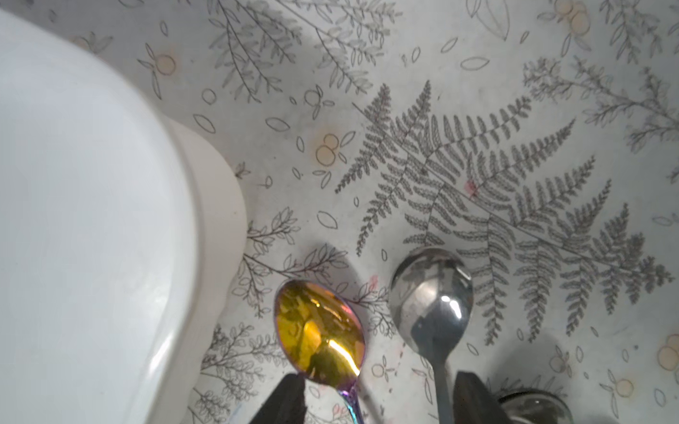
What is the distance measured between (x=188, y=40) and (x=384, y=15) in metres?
0.09

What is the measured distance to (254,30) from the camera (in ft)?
0.47

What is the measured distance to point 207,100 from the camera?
0.15 meters

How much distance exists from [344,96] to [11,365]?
182mm

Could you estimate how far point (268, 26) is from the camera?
14.2 cm

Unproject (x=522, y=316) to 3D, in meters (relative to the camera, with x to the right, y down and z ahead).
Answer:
(0.084, 0.044, 0.138)

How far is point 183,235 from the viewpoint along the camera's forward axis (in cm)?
8.4

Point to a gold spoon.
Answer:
[319,335]

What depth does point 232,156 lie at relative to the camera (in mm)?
148

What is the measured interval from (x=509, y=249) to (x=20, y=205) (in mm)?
211

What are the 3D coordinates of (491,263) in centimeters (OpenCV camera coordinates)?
(6.9, 2.2, 13.8)

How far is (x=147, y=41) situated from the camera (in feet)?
0.49

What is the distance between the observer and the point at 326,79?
141 millimetres

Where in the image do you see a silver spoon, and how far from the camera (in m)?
(432, 298), 0.121 m

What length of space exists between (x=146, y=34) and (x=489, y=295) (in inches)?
7.23

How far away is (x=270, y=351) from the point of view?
0.15 metres
